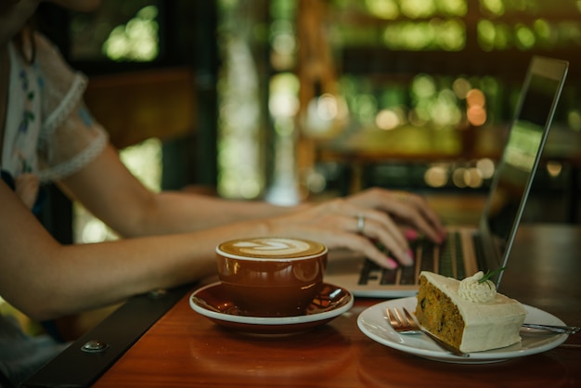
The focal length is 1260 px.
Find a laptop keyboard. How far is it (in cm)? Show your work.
Position in the image: (422, 263)
Edge pixels: (359, 279), (461, 252)
Apparent span = √((461 − 359)² + (279 − 252)²) = 106 px
Actual span ≈ 11.9 cm
Depth = focal length × actual span ÷ apparent span = 1260 × 11.9 ÷ 106 = 141.5 cm
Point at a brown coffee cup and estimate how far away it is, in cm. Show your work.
Position in the image: (271, 274)
Edge pixels: (218, 273), (323, 275)
Apparent span = √((323 − 218)² + (275 − 273)²) = 105 px
Actual span ≈ 9.7 cm
Depth = focal length × actual span ÷ apparent span = 1260 × 9.7 ÷ 105 = 116.4 cm
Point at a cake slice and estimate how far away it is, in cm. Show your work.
Position in the image: (468, 312)
Edge pixels: (418, 294), (519, 329)
Apparent span = √((519 − 418)² + (329 − 294)²) = 107 px
Actual span ≈ 9.2 cm
Depth = focal length × actual span ÷ apparent span = 1260 × 9.2 ÷ 107 = 108.3 cm
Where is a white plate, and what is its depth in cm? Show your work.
Position in the image: (433, 352)
Edge pixels: (359, 328), (561, 342)
Apparent span = √((561 − 359)² + (342 − 328)²) = 202 px
Actual span ≈ 17.8 cm
Depth = focal length × actual span ÷ apparent span = 1260 × 17.8 ÷ 202 = 111.0 cm
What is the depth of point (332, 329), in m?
1.192
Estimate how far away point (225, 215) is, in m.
1.679
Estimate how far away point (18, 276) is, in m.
1.306
